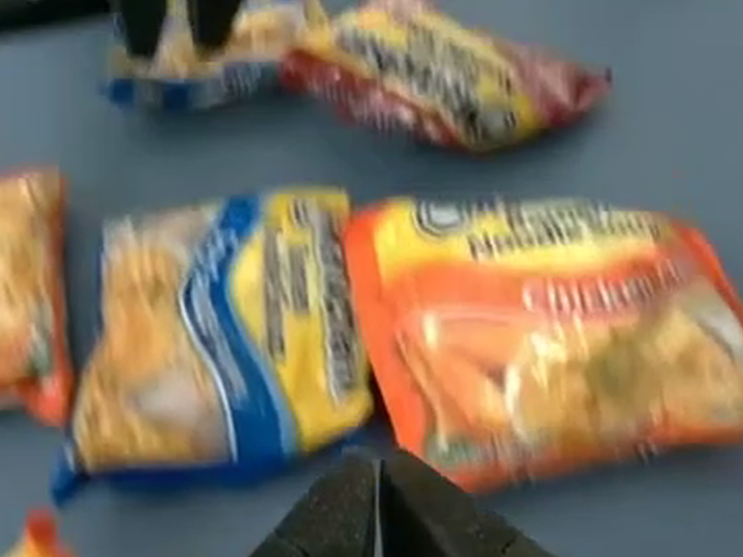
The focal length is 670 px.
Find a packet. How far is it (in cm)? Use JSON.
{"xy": [568, 353], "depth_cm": 20.9}
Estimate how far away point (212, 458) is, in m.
0.219
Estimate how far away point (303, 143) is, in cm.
34.9
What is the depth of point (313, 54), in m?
0.310
